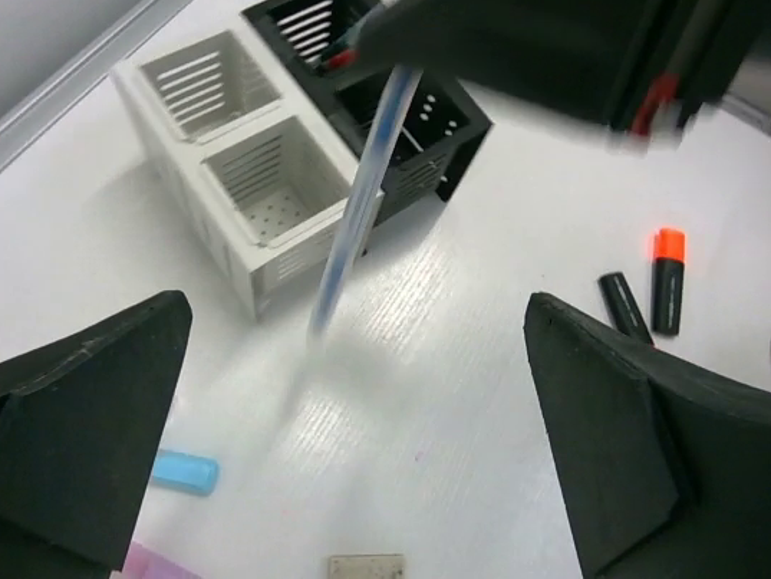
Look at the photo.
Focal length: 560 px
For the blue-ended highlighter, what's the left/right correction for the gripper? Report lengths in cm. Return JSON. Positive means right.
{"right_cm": -13}
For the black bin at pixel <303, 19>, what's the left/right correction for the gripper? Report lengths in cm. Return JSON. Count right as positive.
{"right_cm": -5}
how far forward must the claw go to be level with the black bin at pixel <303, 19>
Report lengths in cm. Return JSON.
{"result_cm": 36}
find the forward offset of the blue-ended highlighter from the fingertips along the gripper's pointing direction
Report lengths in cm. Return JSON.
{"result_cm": 4}
